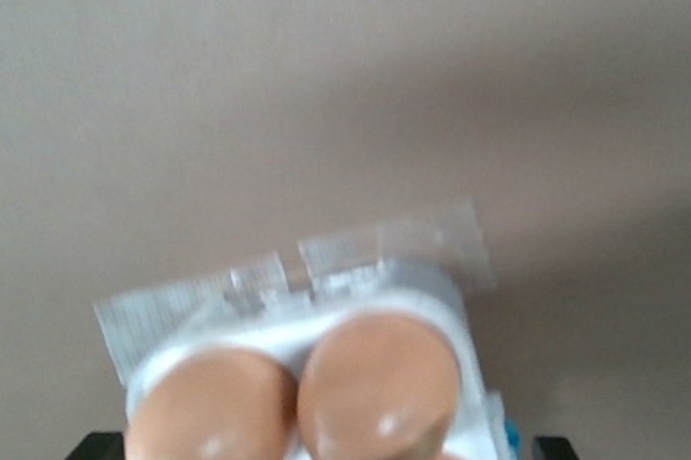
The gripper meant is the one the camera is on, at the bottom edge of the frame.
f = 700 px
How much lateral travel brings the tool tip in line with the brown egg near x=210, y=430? 1.1 in to the left.
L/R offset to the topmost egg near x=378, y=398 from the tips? Probably 0.4 in to the right.
